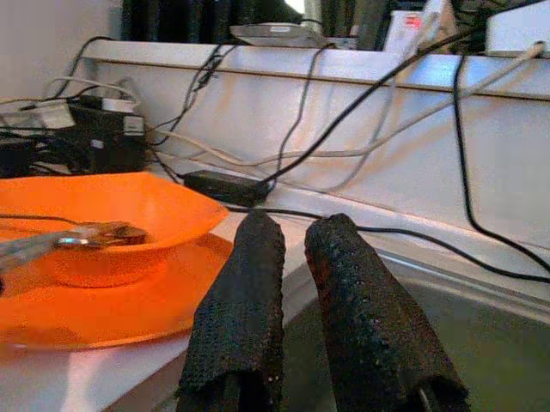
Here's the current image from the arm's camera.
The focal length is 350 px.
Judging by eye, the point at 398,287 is 7.1 cm from the camera.
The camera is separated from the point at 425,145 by 43.4 cm.
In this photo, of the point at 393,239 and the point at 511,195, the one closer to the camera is the point at 511,195.
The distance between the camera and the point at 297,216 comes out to 50.8 cm.
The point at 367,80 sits 44.8 cm from the camera.
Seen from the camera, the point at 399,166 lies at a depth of 45.7 cm.
